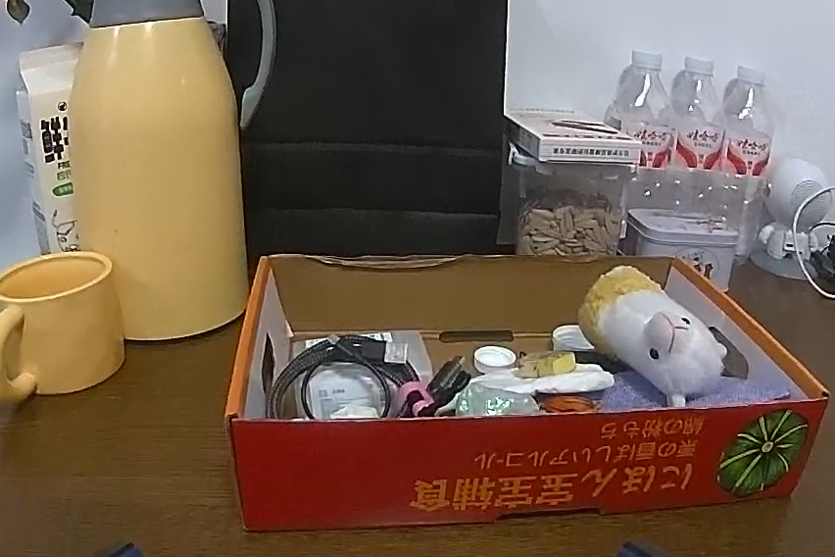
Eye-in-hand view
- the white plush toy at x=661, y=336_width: 4.9 centimetres.
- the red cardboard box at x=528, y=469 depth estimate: 35.2 centimetres.
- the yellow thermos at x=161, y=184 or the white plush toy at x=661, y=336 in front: The white plush toy.
